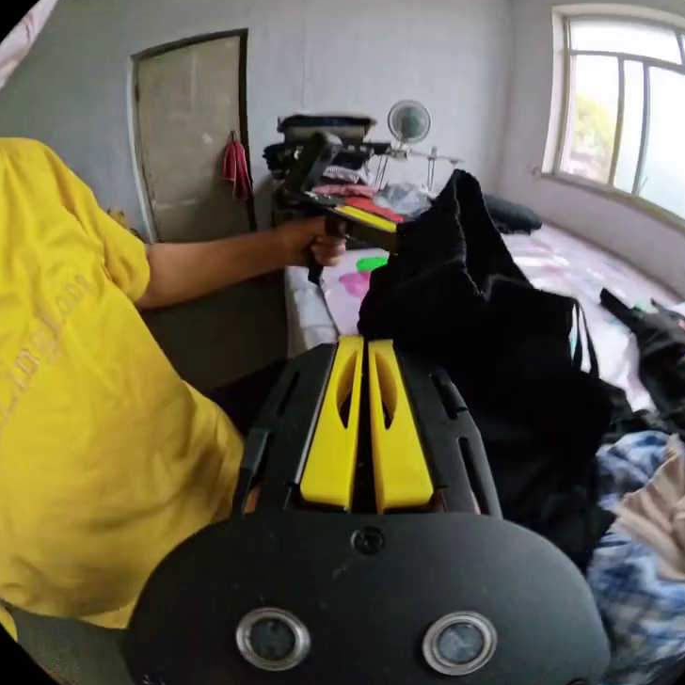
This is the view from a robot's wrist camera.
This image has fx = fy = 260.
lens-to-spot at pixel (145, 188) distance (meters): 1.7
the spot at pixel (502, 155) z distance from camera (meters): 2.0
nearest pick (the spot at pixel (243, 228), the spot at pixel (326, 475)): spot at pixel (326, 475)
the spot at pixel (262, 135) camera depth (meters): 1.6
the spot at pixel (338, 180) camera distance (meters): 1.0
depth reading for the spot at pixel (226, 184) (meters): 1.8
